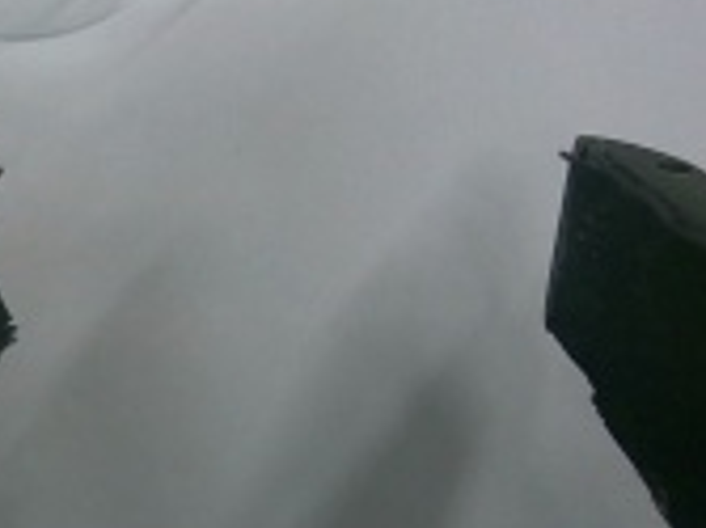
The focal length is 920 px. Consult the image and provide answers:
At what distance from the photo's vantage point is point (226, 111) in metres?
0.136

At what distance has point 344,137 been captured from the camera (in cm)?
13.7

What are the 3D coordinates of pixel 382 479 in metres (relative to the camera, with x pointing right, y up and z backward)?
(0.003, -0.027, -0.122)

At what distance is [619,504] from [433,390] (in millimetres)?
26

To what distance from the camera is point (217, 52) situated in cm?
13.9

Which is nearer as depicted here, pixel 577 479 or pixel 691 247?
pixel 691 247

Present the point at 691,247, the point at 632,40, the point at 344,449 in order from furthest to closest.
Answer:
the point at 632,40, the point at 344,449, the point at 691,247

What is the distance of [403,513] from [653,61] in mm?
79

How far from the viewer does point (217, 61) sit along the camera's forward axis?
5.44 inches

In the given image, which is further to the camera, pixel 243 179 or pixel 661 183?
pixel 243 179

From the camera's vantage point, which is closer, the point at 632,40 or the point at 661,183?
the point at 661,183

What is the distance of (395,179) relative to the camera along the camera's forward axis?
13.6 centimetres

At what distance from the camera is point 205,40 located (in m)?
0.139

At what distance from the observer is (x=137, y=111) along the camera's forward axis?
0.438ft

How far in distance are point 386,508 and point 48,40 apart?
8.4 centimetres

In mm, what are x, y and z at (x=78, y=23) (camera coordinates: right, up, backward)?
(-43, 38, -137)

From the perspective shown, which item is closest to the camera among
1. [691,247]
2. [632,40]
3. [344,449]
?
[691,247]

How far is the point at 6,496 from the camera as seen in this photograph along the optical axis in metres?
0.114

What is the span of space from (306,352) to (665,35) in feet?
0.252

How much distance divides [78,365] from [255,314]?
25 mm

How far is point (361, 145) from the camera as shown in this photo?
0.137m

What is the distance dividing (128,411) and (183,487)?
12 mm

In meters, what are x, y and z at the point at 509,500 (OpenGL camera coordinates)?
(0.019, -0.029, -0.124)
